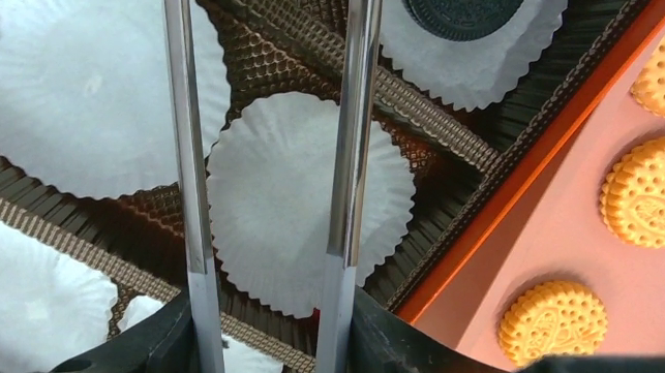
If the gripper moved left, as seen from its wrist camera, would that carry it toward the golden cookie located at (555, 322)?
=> No.
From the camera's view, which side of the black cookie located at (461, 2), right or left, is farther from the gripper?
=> Right.
